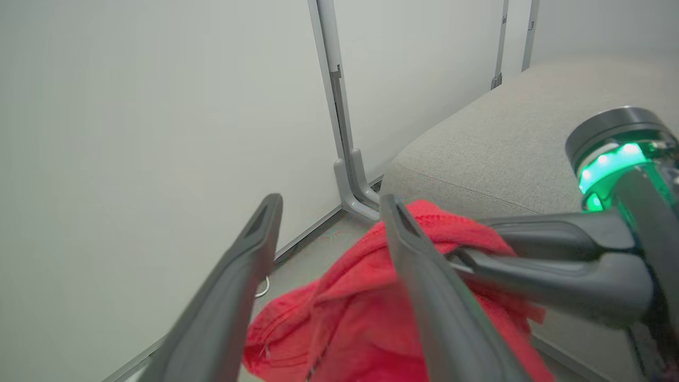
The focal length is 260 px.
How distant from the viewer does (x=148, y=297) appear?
1.770ft

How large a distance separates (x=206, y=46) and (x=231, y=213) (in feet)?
1.177

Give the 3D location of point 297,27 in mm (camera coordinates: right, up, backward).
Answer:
(-96, 355, -587)

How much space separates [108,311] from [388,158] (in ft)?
2.889

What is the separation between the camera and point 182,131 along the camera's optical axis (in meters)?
0.496

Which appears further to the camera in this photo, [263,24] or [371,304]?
[263,24]

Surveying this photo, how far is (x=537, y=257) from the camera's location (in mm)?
96

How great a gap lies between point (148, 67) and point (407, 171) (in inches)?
19.88

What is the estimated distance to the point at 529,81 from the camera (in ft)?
2.364

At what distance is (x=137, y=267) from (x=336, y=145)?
1.845 ft

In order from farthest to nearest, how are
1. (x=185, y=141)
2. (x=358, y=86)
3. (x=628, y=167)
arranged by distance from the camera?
(x=358, y=86)
(x=185, y=141)
(x=628, y=167)

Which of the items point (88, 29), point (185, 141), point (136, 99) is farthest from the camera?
point (185, 141)

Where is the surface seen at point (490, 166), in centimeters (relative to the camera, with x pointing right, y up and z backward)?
(25.5, 2.5, -43.2)

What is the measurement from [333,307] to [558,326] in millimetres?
436

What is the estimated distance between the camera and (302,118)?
670mm

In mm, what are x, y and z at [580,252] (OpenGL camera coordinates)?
(87, -26, -90)

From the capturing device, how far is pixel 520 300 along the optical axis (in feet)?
0.299

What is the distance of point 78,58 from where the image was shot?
1.207ft

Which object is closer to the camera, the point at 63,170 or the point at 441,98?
the point at 63,170

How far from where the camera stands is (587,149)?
124 millimetres

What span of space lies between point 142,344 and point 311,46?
79.8 cm

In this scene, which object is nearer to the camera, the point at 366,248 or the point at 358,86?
the point at 366,248

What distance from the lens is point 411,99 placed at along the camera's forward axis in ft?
3.129
